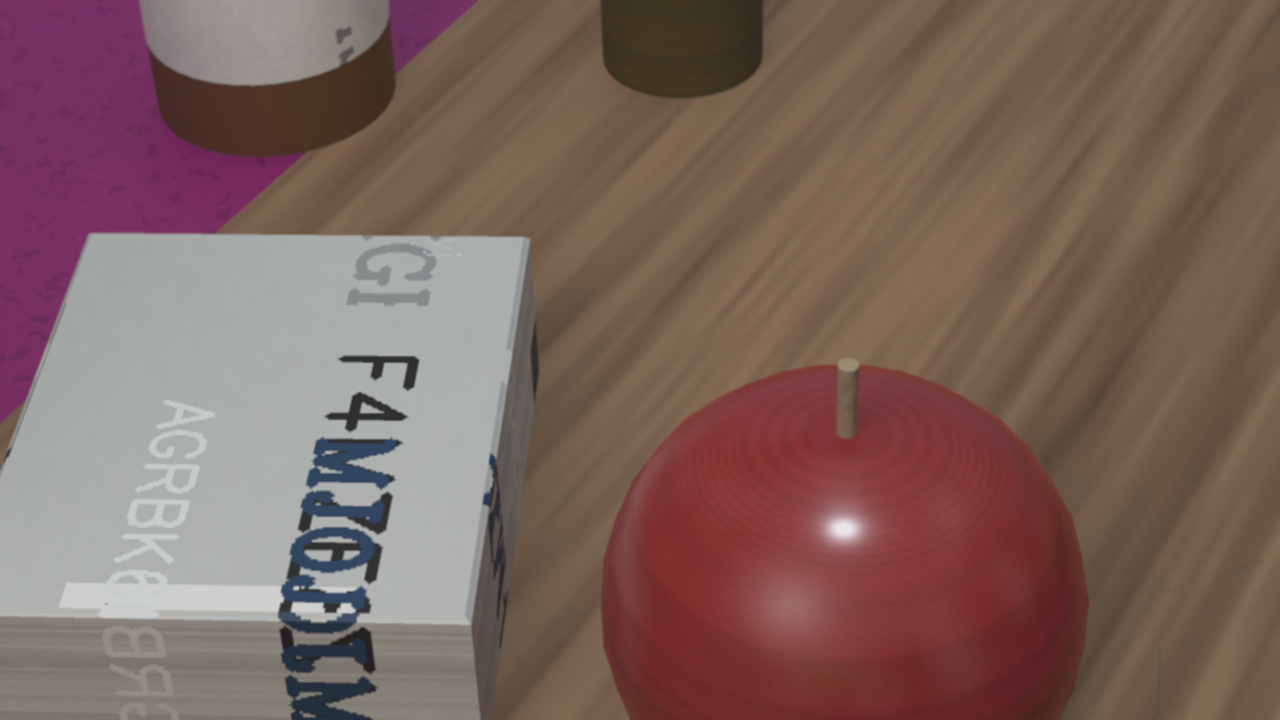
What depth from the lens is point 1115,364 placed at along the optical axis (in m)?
0.407

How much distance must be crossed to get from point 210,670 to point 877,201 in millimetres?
158

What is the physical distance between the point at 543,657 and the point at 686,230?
102 millimetres

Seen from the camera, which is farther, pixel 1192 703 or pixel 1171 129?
pixel 1171 129

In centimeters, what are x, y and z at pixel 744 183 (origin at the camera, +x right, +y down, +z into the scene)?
(1.8, -3.0, 44.9)

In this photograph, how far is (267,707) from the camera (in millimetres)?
340

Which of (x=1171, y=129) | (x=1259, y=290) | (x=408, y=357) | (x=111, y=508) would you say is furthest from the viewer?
(x=1171, y=129)

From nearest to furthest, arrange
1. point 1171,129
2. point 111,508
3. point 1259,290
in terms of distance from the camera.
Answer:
1. point 111,508
2. point 1259,290
3. point 1171,129

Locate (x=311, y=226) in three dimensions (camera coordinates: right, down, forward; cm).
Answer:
(-5.6, -2.3, 44.3)

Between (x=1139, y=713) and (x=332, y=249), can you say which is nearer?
(x=1139, y=713)

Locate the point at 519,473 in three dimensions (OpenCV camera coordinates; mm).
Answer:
(-18, 17, 383)

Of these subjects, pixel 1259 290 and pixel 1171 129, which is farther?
pixel 1171 129

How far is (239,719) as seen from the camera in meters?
0.342

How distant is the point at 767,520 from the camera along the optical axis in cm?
30.3

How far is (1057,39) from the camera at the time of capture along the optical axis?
18.97 inches

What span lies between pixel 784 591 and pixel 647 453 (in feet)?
0.317

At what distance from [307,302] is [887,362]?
92 millimetres

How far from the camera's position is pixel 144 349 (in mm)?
373

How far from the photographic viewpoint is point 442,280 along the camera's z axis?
1.260 ft

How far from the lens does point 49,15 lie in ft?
1.643

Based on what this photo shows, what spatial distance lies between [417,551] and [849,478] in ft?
0.209

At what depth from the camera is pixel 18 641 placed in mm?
335
